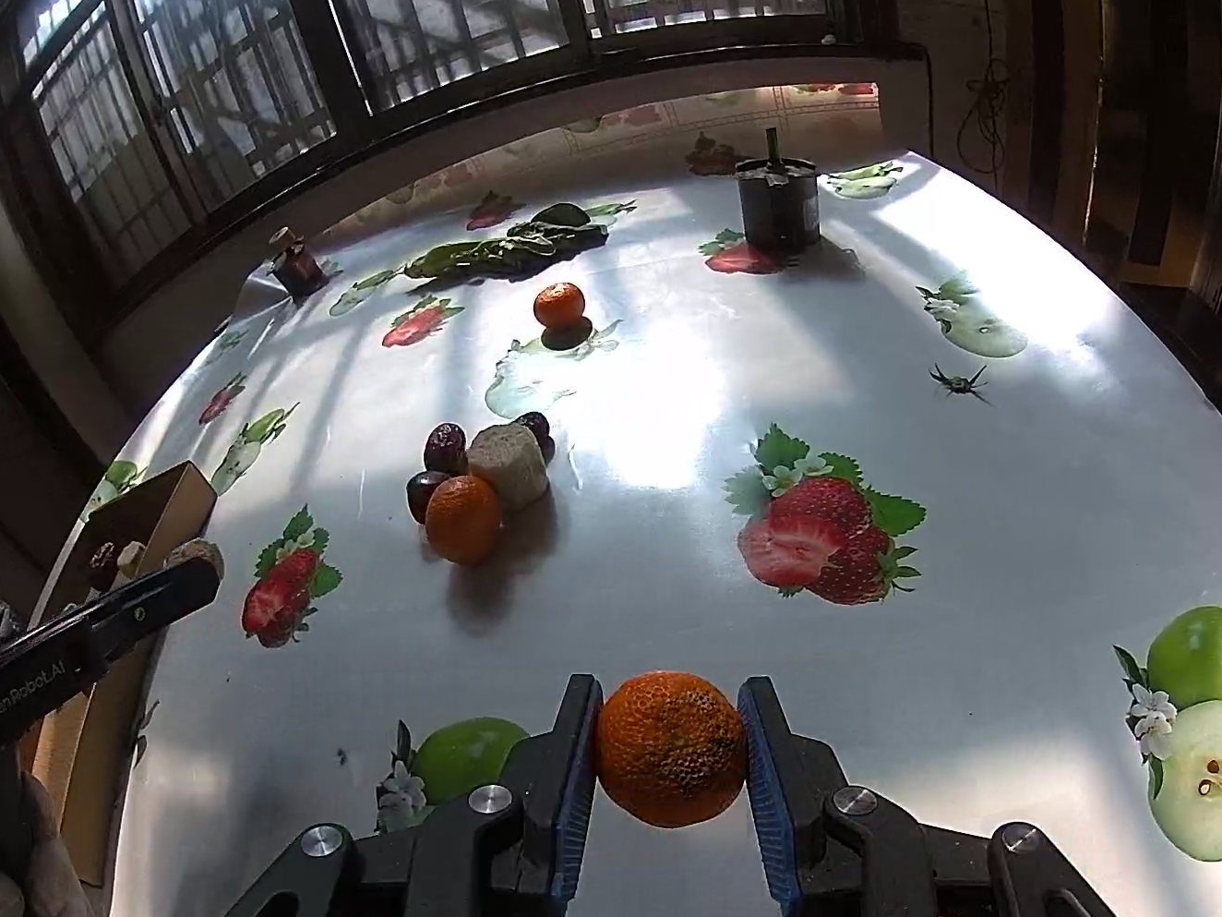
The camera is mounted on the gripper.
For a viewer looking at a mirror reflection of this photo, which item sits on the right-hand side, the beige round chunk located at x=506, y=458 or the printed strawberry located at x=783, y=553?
The beige round chunk.

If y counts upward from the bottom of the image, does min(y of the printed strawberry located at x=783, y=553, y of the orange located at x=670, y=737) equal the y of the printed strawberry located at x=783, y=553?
No.

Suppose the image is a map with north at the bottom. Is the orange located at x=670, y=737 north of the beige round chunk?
Yes.

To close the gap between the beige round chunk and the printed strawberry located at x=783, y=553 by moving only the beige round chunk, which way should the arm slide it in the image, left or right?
Right.

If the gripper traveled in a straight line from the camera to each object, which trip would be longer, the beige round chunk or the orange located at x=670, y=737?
The beige round chunk.

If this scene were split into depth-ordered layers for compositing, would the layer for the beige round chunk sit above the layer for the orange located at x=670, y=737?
No.

